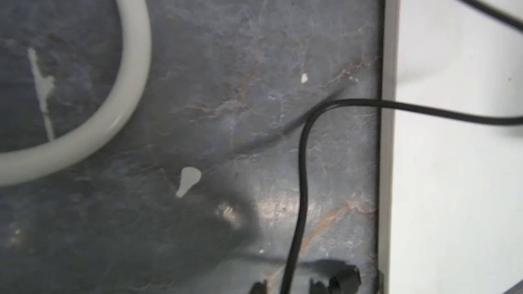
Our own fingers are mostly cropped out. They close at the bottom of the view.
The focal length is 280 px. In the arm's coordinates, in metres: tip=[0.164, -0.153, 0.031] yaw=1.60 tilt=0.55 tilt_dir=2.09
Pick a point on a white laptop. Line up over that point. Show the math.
White laptop: pixel (496, 206)
Going straight down, the gripper lands at: (257, 252)
Gap right in the picture: about 0.151 m
Gap up in the picture: about -0.008 m (measured in the arm's xy plane; from this camera angle, the point appears above the landing spot)
Picture right, in the arm's axes = (cos(yaw), sin(yaw)) = (cos(1.60), sin(1.60)) = (-0.029, 1.000)
Picture up, in the arm's axes = (-sin(yaw), cos(yaw)) = (-1.000, -0.029)
Move = gap right * picture right + gap up * picture up = 0.151 * (-0.029, 1.000) + (-0.008) * (-1.000, -0.029) = (0.004, 0.151) m
Target = tip + move = (0.164, -0.153) + (0.004, 0.151) = (0.168, -0.002) m
Length of the move = sqrt(0.004^2 + 0.151^2) = 0.151 m
Lined up before the move (within 0.02 m)? 0.151 >= 0.02, so no
